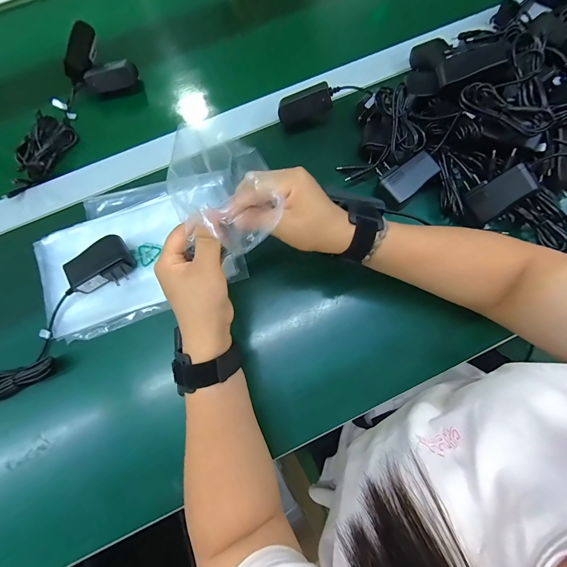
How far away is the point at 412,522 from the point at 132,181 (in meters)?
0.475

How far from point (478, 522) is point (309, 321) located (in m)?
0.269

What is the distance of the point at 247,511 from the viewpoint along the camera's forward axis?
263mm

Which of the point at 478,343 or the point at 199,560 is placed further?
the point at 478,343

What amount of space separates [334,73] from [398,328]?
0.470 m

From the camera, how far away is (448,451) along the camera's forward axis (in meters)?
0.220

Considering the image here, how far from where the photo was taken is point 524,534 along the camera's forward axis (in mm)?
147

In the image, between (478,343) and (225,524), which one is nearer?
(225,524)

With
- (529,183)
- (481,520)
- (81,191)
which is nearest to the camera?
(481,520)

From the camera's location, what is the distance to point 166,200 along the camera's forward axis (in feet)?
1.307

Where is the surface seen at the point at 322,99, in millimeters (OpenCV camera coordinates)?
(51, -243, 381)

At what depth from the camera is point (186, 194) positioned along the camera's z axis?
0.399 m

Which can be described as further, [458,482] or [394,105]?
[394,105]

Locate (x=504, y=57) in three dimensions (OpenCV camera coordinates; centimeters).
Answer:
(25.9, -26.5, 33.7)

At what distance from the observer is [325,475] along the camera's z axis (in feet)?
1.474

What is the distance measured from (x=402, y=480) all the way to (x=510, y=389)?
0.331ft

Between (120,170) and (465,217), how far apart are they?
0.478m

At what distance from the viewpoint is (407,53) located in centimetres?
44.2

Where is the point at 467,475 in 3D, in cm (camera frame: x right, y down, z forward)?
(12.5, 13.1, 19.7)

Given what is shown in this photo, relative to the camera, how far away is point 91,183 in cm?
41.0

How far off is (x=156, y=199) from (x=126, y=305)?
5.94 inches

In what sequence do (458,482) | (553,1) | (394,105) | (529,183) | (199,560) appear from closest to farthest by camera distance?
(458,482) → (199,560) → (529,183) → (394,105) → (553,1)

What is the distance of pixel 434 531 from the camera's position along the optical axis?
6.45 inches
